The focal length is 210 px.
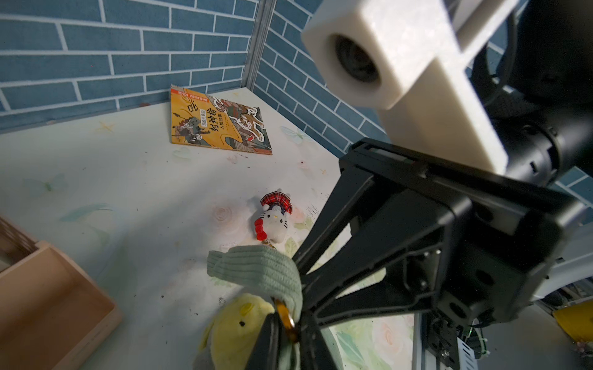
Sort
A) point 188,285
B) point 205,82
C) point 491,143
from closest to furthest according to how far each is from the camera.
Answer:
point 491,143 < point 188,285 < point 205,82

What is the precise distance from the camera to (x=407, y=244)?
83mm

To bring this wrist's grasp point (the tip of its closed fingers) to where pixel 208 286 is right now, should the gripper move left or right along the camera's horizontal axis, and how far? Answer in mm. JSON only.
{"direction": "left", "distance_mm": 115}

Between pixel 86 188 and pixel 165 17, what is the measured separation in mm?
351

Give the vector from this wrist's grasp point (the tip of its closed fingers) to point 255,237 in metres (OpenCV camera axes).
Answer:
(-0.061, 0.015, 0.274)

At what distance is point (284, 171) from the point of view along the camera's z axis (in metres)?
0.515

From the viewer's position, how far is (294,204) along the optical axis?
0.457 meters

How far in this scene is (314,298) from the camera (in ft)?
0.302

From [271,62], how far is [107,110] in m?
0.472

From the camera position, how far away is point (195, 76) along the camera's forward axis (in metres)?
0.561

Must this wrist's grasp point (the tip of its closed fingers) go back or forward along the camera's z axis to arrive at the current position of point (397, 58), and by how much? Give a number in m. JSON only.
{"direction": "back", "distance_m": 0.042}

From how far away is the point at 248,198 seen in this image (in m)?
0.414

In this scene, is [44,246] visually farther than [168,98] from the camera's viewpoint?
No

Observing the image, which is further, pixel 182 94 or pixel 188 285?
pixel 182 94

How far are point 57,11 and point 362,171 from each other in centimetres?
48.6

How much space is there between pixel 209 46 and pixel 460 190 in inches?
25.61

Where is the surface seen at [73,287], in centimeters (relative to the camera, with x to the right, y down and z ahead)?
(-23.2, 8.9, 22.2)

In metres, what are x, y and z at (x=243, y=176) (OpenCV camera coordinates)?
(-0.100, -0.043, 0.445)

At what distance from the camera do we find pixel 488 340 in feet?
1.454

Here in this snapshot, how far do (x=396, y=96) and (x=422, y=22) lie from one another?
16mm

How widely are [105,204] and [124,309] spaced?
0.148 meters

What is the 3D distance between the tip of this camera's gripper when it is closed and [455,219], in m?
0.078

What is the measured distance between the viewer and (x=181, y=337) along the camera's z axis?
0.809 feet

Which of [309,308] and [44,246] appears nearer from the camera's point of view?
[309,308]

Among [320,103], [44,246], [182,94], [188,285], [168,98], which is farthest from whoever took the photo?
[320,103]

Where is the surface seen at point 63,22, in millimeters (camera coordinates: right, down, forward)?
(-340, -249, 313)

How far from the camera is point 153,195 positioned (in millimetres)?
339
